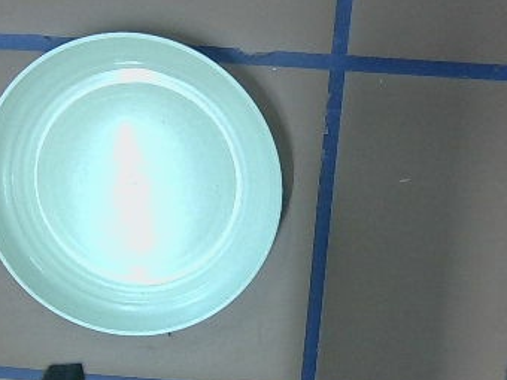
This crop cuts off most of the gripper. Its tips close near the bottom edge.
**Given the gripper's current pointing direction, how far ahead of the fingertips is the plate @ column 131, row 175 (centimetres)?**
Close to 30.5 centimetres.

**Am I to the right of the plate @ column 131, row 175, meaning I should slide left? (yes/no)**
yes

